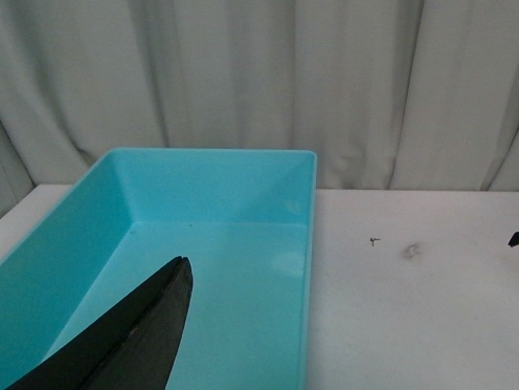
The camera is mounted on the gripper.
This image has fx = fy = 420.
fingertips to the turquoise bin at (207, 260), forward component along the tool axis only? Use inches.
about 10.9 inches
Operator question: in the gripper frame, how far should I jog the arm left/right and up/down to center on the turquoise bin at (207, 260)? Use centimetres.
left 12.9 centimetres, then down 24.9 centimetres
